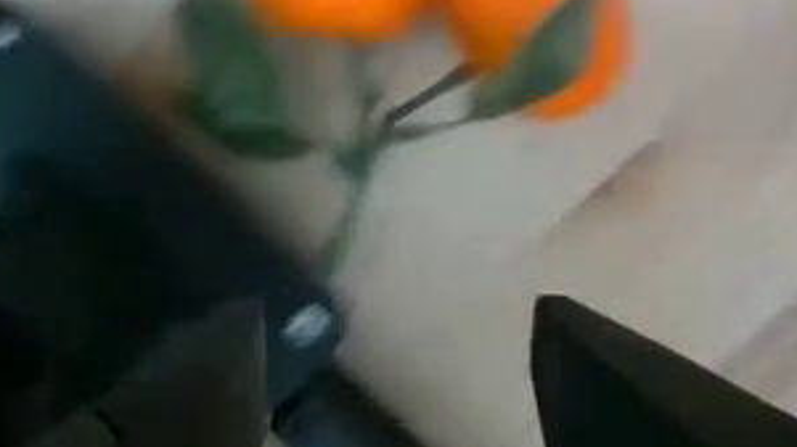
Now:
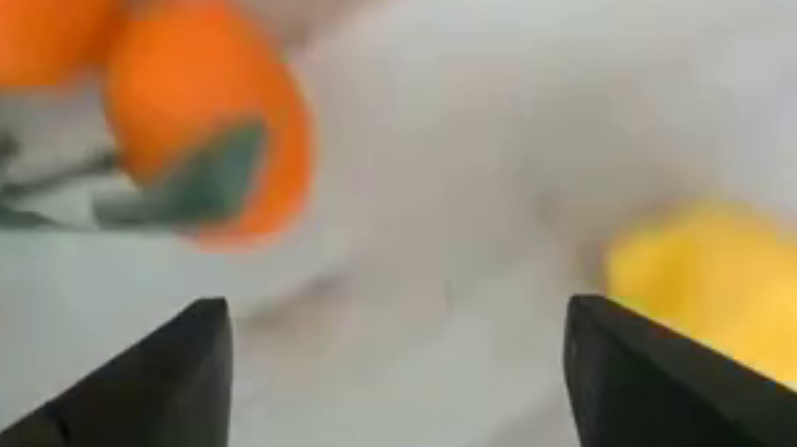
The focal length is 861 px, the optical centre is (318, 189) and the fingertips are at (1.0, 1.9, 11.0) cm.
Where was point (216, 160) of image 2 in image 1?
[551, 36]
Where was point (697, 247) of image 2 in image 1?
out of view
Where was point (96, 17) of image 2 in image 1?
out of view
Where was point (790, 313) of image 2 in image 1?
out of view
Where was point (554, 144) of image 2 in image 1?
out of view
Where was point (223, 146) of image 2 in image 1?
[555, 21]
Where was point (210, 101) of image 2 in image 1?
out of view
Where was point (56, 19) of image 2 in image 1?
out of view
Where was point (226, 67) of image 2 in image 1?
out of view
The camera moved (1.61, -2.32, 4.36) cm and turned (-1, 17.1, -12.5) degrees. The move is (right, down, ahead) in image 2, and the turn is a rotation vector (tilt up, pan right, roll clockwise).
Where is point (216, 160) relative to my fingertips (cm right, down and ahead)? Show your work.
Same point in image 1: (551, 36)
Lens distortion: small
With the camera's turn undone = (551, 36) rotated by (1, -17.1, 12.5) degrees = (319, 52)
Shift in y = 52 - 160 = -108 px
Pixels from centre = 52 - 189 = -137 px
Depth = (focal length × move down - pixels from centre × move ahead) / shift = (861 × (-2.32) - (-137) × 4.36) / (-108) = (-1997.52 - (-597.32)) / (-108) = -1400.2 / (-108) = 13.0 cm
Right of the camera = (x - centre x) × depth / focal length = (216 - 318) × 13.0 / 861 = -1.5 cm
Down from the camera = (y - centre y) × depth / focal length = (160 - 189) × 13.0 / 861 = -0.4 cm
From the fingertips = (right, down, depth) - fingertips = (-1.5, -0.4, 13.0) - (1.0, 1.9, 11.0) = (-2.5, -2.3, 2.0) cm
If I closed now, would that point be between the fingertips? no
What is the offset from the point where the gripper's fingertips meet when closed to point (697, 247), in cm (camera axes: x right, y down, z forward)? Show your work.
Same point in image 1: out of view, so can't triangulate
Depth by eye ≈ 15.5 cm
Right of the camera = (x - centre x) × depth / focal length = (697 - 318) × 15.5 / 861 = 6.8 cm
Down from the camera = (y - centre y) × depth / focal length = (247 - 189) × 15.5 / 861 = 1.0 cm
From the fingertips = (right, down, depth) - fingertips = (6.8, 1.0, 15.5) - (1.0, 1.9, 11.0) = (5.8, -0.9, 4.5) cm
If I closed now, would that point be between the fingertips? no
